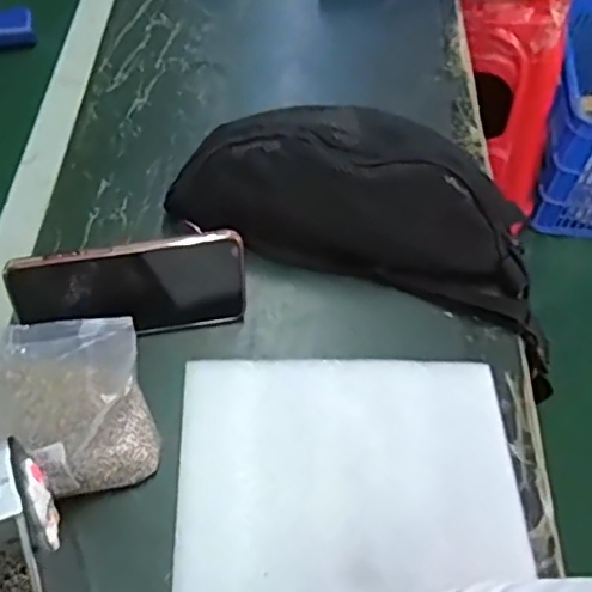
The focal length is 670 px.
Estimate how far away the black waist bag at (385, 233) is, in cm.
54.2
